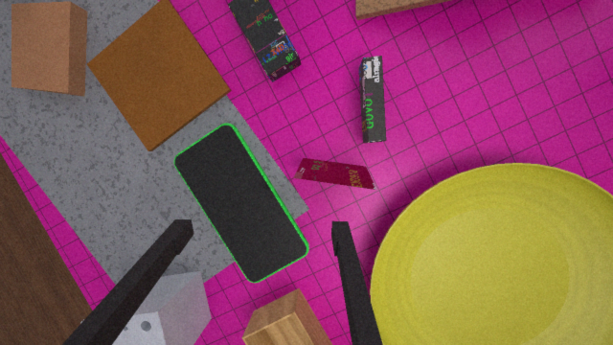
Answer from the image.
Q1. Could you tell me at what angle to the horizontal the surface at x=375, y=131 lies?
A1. 0°

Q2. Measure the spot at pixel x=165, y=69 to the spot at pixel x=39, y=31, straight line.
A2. 13.3cm

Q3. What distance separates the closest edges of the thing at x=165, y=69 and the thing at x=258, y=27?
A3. 3.9cm

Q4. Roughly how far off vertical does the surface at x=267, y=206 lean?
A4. 90°

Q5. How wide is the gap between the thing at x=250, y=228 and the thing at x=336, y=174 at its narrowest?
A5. 3.2cm

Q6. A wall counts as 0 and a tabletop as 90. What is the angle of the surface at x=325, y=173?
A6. 13°

